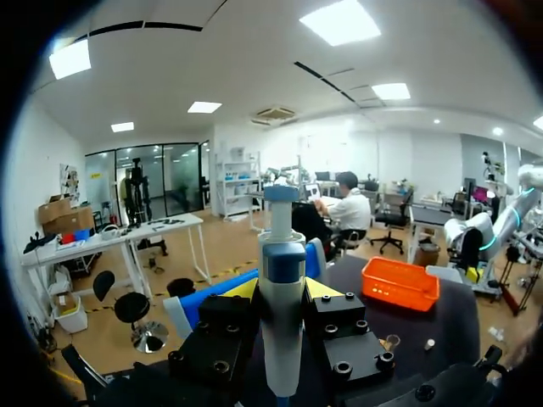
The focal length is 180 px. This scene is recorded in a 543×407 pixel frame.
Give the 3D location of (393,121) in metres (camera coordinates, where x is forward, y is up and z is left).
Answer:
(3.434, 2.268, -2.812)

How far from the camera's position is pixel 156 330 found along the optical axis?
3.259 feet

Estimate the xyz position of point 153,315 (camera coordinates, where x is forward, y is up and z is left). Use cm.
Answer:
(118.1, -97.3, 120.6)

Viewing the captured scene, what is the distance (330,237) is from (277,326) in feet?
4.52

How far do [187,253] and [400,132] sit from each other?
18.848 feet

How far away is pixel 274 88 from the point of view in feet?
8.35

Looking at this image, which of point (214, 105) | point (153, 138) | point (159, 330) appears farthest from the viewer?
point (153, 138)

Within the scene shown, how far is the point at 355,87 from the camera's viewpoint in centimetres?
228.7

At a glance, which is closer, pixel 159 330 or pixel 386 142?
pixel 159 330

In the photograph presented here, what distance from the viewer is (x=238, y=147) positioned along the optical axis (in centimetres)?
453.4

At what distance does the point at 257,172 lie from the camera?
5074 mm

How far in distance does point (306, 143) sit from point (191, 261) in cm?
534.7

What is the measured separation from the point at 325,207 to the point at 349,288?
1541 mm

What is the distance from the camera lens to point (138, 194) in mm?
2172

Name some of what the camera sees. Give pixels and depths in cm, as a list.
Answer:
- pipette (282, 314): 8.9 cm

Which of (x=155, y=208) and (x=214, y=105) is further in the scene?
(x=155, y=208)

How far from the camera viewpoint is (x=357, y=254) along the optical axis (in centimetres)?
238.7

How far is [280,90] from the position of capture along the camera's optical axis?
8.594ft
